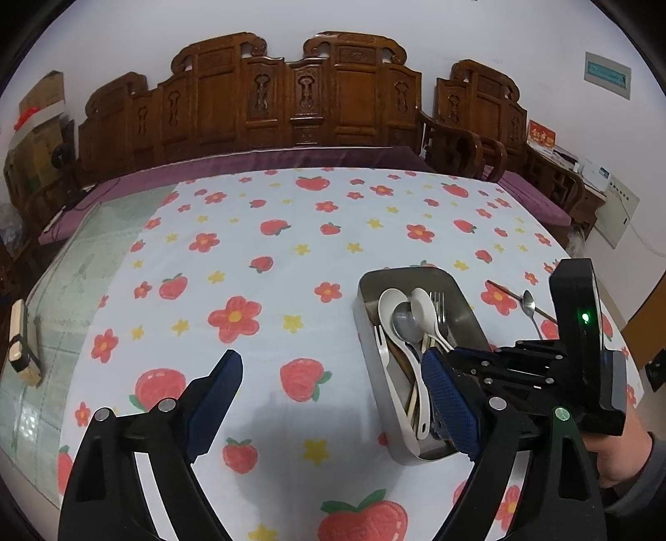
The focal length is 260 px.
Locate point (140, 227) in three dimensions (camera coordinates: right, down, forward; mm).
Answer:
(-428, -123, 445)

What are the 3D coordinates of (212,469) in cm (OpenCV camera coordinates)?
(-11.5, 17.9, 17.6)

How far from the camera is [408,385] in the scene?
0.820ft

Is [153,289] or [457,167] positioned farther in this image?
[457,167]

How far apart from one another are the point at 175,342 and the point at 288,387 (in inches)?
6.12

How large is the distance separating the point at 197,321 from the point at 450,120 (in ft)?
4.982

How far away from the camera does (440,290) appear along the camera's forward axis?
1.021 ft

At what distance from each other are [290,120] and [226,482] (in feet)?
4.391

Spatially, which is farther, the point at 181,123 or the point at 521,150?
the point at 521,150

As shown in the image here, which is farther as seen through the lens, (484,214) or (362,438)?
(484,214)

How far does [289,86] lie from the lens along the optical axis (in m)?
0.971

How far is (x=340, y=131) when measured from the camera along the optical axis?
1.122 m

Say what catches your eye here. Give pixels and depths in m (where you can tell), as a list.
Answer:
- carved wooden bench (291, 104): 1.026 m
- tray (400, 273): 0.300 m
- small cream box (21, 346)

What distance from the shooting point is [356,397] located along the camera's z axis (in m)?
0.243

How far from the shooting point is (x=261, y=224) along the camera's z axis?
44.6cm

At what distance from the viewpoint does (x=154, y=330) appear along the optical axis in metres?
0.278

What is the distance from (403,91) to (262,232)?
1.190 m

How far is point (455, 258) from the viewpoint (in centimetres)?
40.4
